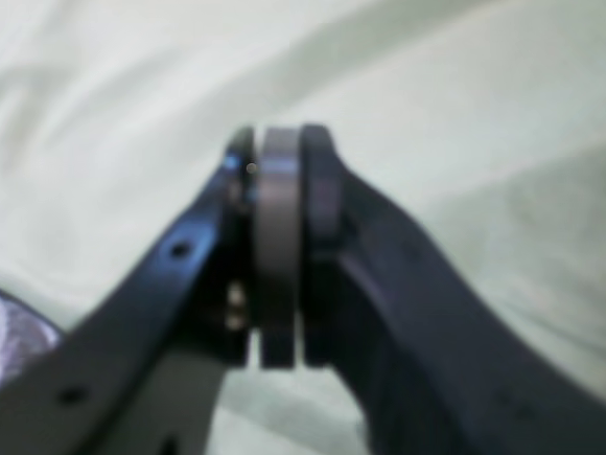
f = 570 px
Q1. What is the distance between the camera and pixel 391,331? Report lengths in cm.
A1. About 7.1 centimeters from the camera.

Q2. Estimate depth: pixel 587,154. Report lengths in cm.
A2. It's about 21.9 centimeters away.

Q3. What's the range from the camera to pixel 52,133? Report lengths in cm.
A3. 29.5 centimeters, roughly.

